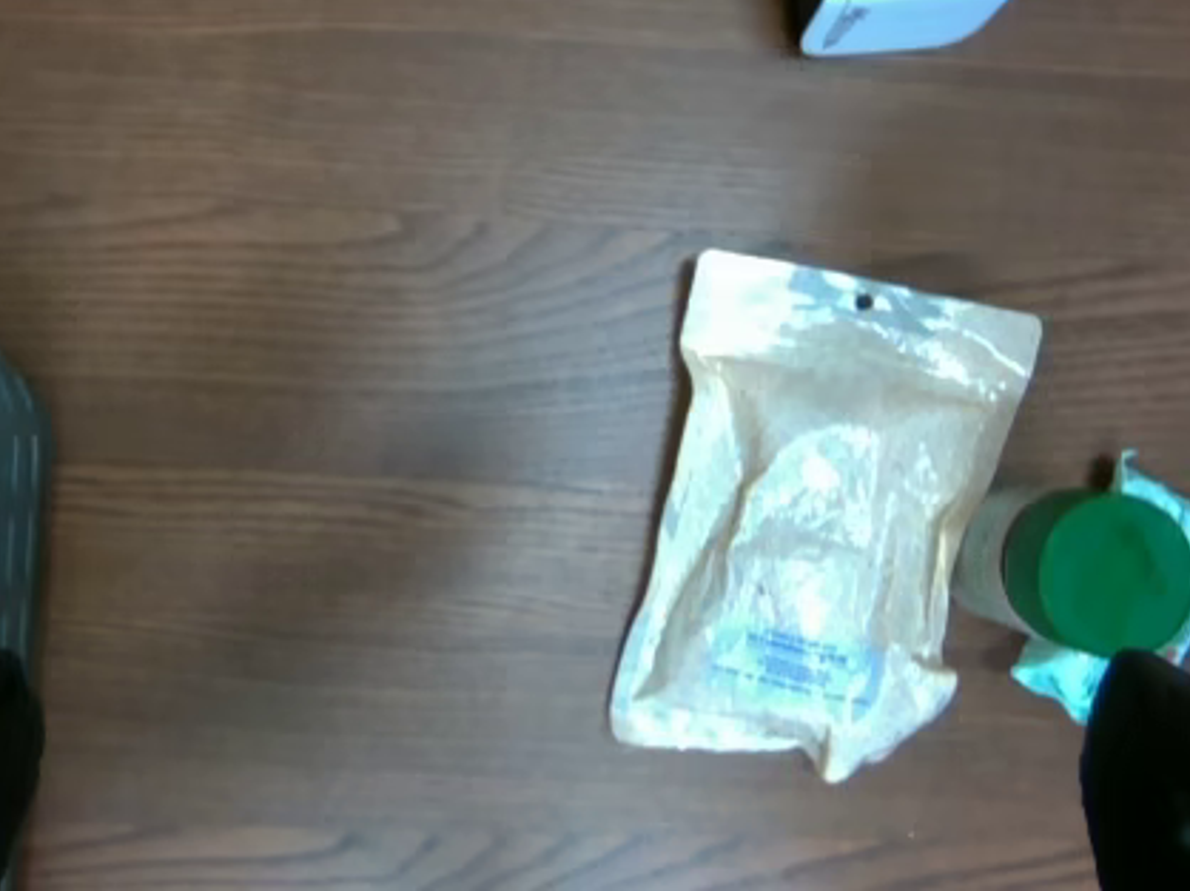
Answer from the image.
[request] If this photo were printed and then turned round through a half circle, which side would the packet at pixel (858, 374) be on, left or right?
Options: right | left
[reply] left
[request] If you swept your gaze across the photo from one side edge to the other, which edge, left or right, should you start from to reach the packet at pixel (858, 374) as early as possible?
Options: right | left
[reply] right
